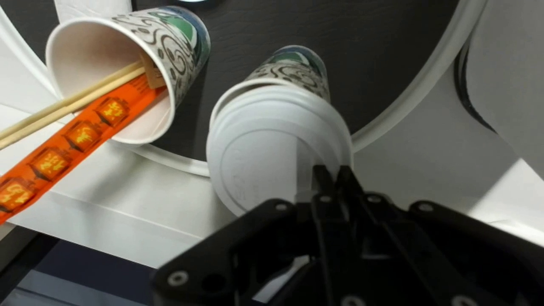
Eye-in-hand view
**Suppose the orange packet near (81, 137) is moved to where the lid now sits. Which way does it go in the image, right or left? Return JSON.**
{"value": "right"}

**Is a rightward move in the image the correct choice for getting from the orange packet near (81, 137) to the lid? Return JSON.**
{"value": "yes"}

